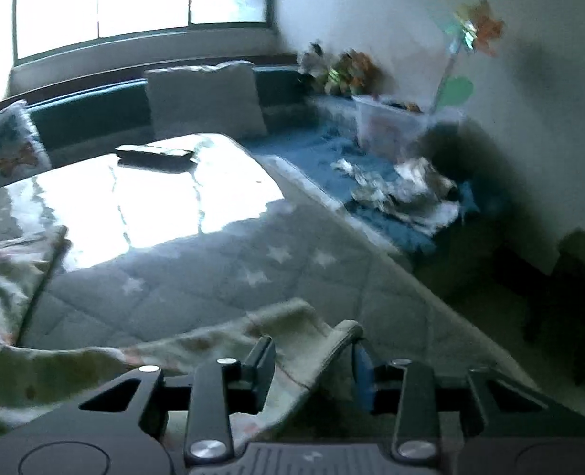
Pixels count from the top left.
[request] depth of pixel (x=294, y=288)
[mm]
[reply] 271 mm
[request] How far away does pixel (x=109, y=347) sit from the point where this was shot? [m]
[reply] 0.212 m
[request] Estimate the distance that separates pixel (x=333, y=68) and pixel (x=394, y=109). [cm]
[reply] 75.5 cm
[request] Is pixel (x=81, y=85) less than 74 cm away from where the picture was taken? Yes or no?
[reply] No
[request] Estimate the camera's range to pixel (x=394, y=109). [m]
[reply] 1.321 m
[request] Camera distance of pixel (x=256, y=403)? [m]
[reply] 0.089 m
